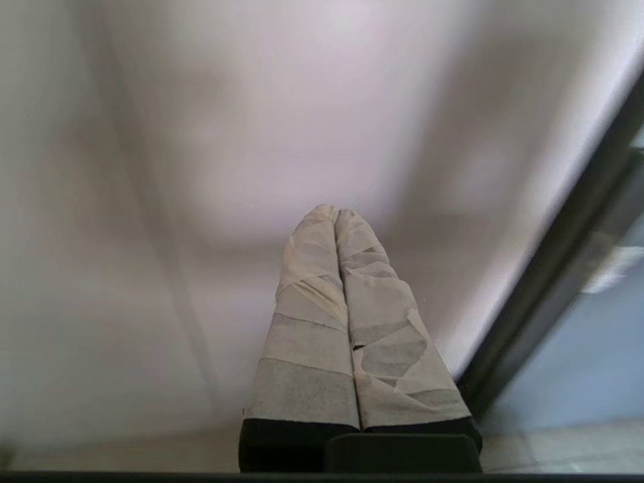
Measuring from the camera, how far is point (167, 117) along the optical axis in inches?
17.57

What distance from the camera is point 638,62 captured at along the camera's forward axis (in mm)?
490

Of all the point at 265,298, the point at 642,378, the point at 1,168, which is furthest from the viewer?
the point at 642,378

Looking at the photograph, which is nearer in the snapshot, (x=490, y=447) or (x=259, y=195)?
(x=259, y=195)

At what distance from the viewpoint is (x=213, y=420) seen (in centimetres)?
104.6

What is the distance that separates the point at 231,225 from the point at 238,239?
2.8cm

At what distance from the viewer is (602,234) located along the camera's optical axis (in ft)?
2.06

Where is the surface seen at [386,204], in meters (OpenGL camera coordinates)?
(0.084, 0.049, -0.591)

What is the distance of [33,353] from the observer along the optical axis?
71.6 centimetres

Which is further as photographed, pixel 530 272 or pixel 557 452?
pixel 557 452

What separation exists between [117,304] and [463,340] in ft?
2.18

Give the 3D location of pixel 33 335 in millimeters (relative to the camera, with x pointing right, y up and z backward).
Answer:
(-471, -154, -678)

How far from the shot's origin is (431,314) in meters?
0.81

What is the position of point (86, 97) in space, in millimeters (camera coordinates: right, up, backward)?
(-233, 142, -415)

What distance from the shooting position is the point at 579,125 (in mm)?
543

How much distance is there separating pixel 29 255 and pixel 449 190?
1.843 ft

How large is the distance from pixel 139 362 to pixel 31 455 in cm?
48.8

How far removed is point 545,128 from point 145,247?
0.53m

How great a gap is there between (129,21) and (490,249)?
57.5 cm

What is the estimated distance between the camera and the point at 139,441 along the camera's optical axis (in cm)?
100.7

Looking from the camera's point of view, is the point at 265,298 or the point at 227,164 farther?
the point at 265,298

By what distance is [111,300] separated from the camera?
2.122 feet

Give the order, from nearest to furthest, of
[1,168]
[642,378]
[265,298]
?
1. [1,168]
2. [265,298]
3. [642,378]
